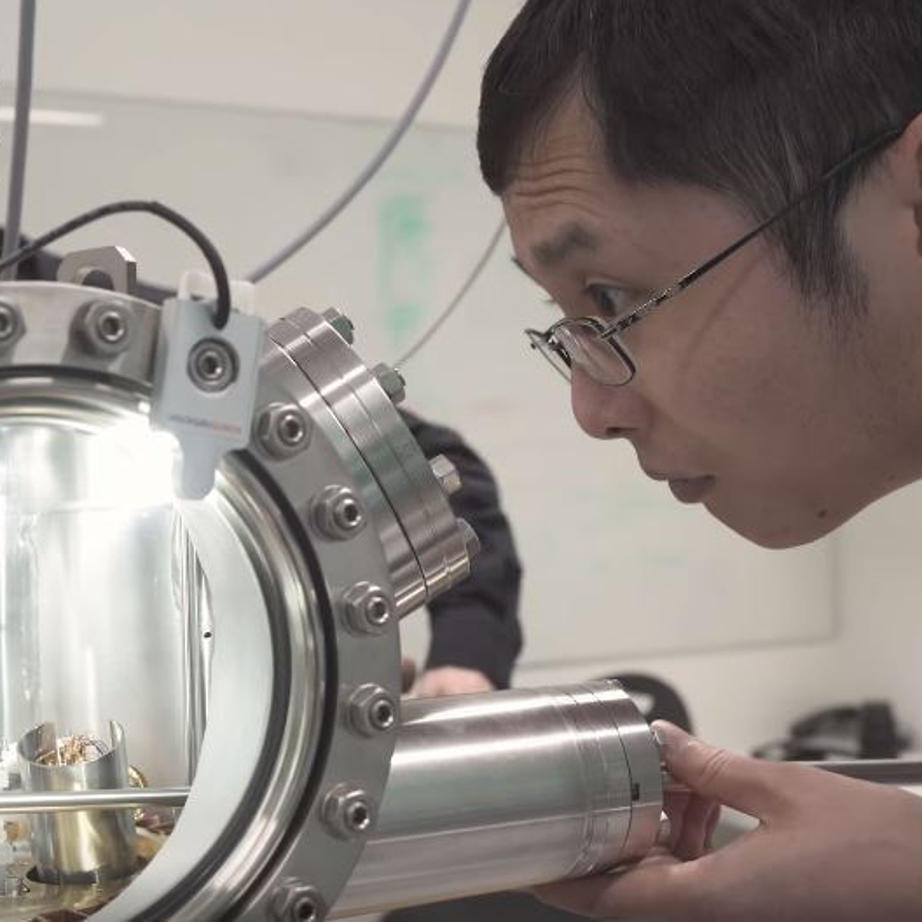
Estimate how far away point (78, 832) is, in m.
0.513
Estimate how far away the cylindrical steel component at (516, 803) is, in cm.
53.1
